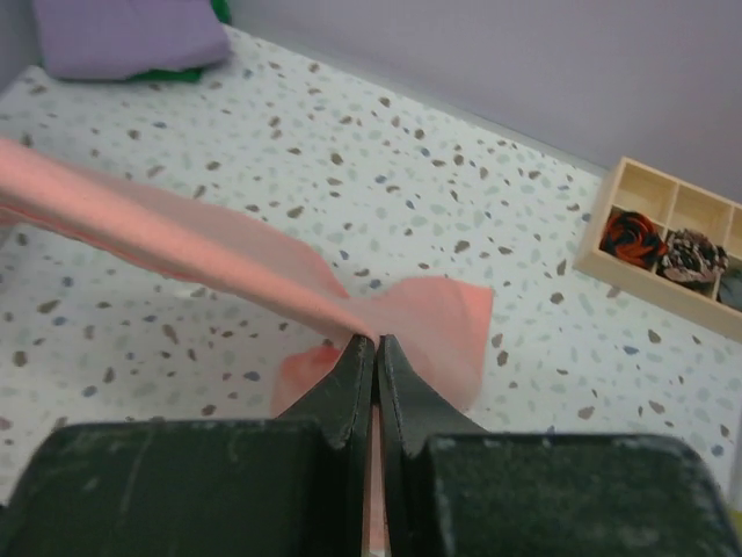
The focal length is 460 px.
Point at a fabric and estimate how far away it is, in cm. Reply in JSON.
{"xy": [94, 40], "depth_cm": 64.3}
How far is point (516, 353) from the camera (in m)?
0.564
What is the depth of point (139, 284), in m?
0.573
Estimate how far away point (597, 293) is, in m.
0.597
